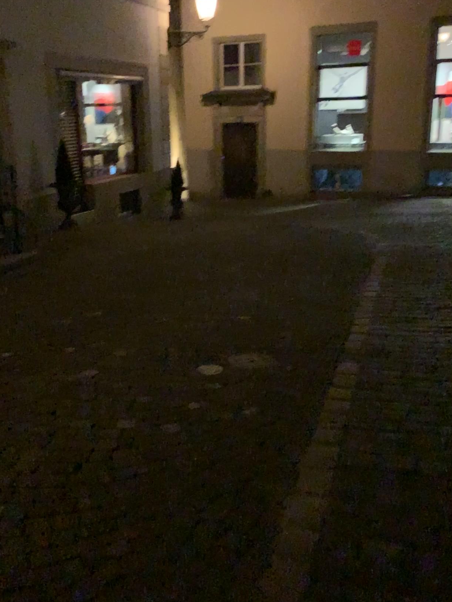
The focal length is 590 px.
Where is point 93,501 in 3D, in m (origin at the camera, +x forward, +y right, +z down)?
(2.37, -0.53, 0.80)

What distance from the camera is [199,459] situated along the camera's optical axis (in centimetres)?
271

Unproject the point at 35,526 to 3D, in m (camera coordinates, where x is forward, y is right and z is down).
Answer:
(2.21, -0.71, 0.84)

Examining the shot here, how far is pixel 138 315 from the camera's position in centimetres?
484

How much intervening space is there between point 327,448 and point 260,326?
1904 mm

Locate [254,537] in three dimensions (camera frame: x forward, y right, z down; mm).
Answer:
(2194, 105, 864)

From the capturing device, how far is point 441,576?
6.51 ft

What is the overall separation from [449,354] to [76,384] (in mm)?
2434

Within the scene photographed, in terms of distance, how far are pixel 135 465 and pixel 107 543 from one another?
531 millimetres

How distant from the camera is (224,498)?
2422 millimetres

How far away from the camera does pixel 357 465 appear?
2.66 metres

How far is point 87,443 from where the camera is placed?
2.82 m

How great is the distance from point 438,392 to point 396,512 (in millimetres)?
1238

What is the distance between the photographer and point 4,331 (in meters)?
4.41

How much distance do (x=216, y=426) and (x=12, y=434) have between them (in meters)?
1.00

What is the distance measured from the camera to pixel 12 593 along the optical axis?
189cm

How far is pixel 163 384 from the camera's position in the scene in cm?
355

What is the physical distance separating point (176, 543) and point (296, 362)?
1960mm
